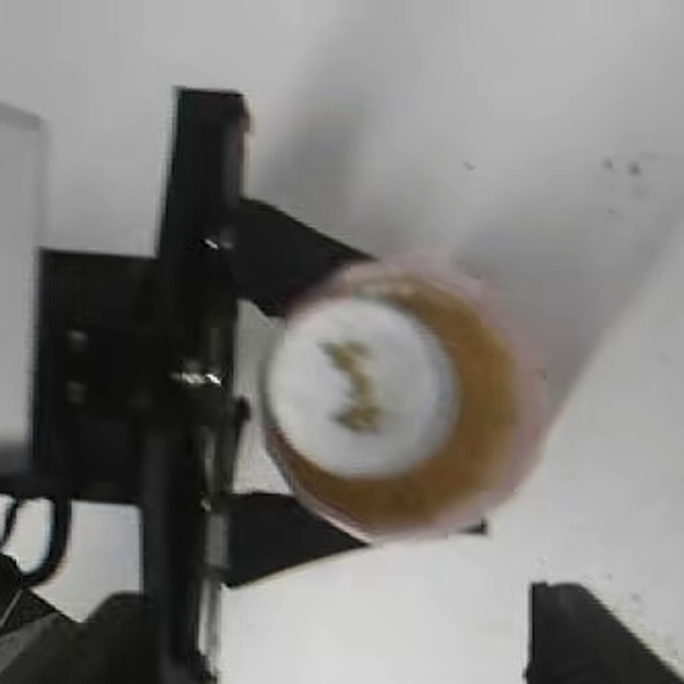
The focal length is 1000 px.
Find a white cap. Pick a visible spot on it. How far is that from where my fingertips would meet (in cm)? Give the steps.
Where the fingertips would meet: at (346, 663), depth ≈ 12.1 cm
White cap: at (361, 394), depth ≈ 16.2 cm
Forward = object depth − fingertip depth = 16.2 − 12.1 = 4.1 cm
Right of the fingertips ≈ 0.2 cm
Down from the fingertips ≈ -3.5 cm
Distance = √(forward² + right² + down²) = √(4.1² + 0.2² + (-3.5)²) = 5.4 cm
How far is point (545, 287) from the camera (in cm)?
37.1
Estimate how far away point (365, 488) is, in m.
0.193
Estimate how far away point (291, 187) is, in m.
0.389
